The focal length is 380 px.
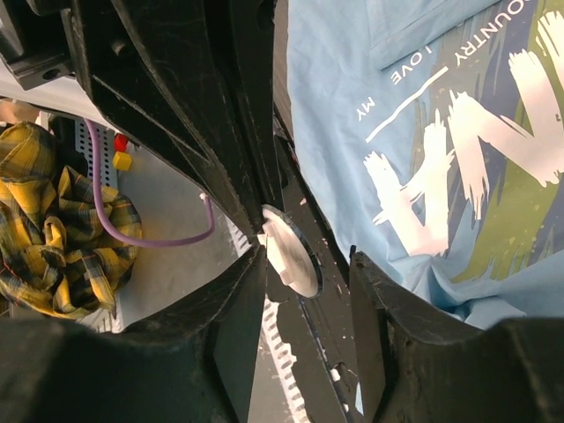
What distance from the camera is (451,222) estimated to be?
11.41 inches

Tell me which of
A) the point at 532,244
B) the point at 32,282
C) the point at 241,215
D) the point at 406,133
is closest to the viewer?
the point at 241,215

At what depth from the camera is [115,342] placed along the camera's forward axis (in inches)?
1.71

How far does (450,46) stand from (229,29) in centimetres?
27.7

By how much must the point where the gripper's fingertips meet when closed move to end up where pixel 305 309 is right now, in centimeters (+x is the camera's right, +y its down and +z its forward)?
(1.5, 8.4, 24.4)

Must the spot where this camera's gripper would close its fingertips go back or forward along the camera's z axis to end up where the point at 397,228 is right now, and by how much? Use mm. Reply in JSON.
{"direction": "forward", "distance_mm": 163}

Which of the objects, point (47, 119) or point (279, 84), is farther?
point (47, 119)

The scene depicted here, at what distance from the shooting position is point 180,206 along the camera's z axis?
24.24 inches

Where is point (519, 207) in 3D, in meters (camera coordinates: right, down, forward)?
(0.165, -0.003, 0.250)

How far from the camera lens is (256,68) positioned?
11.7 cm

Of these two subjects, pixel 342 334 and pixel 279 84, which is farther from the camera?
pixel 279 84

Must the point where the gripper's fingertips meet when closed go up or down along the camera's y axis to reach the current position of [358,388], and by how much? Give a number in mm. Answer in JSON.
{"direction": "down", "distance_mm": 130}

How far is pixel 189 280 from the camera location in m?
0.564

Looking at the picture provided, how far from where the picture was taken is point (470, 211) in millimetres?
280

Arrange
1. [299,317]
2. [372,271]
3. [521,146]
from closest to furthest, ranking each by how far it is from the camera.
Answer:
[372,271], [521,146], [299,317]

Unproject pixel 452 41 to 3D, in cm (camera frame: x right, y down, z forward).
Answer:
(14.6, -14.5, 31.3)

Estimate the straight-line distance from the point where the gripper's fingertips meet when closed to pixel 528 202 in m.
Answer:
0.187

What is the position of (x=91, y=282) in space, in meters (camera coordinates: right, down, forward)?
(-0.312, 0.117, 0.652)

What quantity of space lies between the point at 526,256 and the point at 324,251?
19.5cm

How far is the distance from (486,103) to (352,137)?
0.426ft

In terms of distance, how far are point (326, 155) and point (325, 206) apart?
0.176 feet

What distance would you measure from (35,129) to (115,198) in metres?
0.167

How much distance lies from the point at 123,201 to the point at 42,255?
14.7 centimetres

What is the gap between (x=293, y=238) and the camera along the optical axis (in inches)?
5.46

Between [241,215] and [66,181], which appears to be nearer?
[241,215]

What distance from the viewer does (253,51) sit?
113 millimetres

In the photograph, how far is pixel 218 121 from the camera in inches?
4.65
